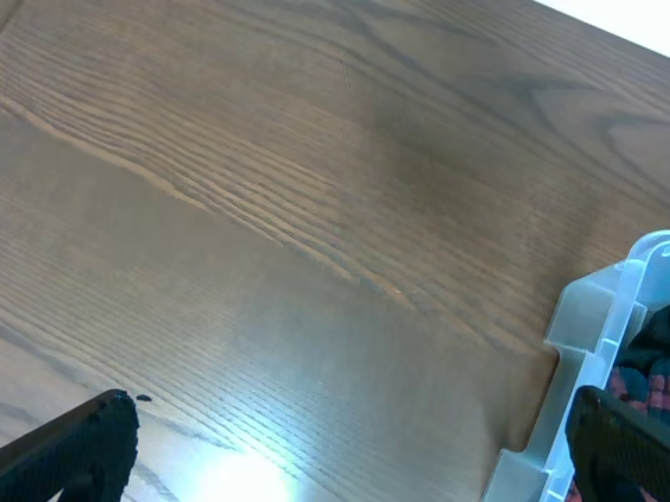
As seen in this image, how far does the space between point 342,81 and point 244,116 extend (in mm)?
107

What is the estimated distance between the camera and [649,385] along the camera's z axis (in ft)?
1.109

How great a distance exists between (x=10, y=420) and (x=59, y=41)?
39.0cm

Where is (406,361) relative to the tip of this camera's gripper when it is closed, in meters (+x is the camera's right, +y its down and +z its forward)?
(0.066, 0.069, 0.325)

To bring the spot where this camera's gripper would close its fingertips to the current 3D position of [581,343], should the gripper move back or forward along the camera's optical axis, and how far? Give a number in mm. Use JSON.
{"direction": "forward", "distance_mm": 243}

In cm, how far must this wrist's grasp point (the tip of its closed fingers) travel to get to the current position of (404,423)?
34.4

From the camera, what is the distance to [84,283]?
1.449 feet

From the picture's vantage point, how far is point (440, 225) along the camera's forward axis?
0.441 m

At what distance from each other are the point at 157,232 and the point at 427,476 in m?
0.343

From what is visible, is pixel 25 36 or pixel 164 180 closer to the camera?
pixel 164 180

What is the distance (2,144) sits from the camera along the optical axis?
1.540ft

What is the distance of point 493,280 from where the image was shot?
16.94 inches

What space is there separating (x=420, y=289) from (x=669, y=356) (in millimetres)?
204

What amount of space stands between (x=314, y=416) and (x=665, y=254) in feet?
1.005

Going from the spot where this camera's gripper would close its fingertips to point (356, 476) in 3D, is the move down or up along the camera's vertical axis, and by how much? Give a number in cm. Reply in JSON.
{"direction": "down", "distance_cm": 16.8}

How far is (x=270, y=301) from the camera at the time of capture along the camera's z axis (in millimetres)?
433

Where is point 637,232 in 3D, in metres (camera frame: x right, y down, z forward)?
(0.295, -0.018, 0.434)

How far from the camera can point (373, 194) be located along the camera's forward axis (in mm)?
448

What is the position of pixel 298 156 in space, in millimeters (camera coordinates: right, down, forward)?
(-37, -95, 457)

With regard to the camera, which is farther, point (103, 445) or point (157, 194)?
point (157, 194)

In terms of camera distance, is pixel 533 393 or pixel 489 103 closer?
pixel 533 393

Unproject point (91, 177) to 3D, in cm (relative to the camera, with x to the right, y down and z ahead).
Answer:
(-24.7, -7.4, 46.0)

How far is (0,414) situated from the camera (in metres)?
0.423

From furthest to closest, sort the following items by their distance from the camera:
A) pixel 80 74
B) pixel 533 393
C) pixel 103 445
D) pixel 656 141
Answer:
pixel 80 74
pixel 656 141
pixel 533 393
pixel 103 445

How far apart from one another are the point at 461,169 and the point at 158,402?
0.366 meters

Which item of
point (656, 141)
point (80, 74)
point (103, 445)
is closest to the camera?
point (103, 445)

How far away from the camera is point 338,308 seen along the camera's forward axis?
0.430 metres
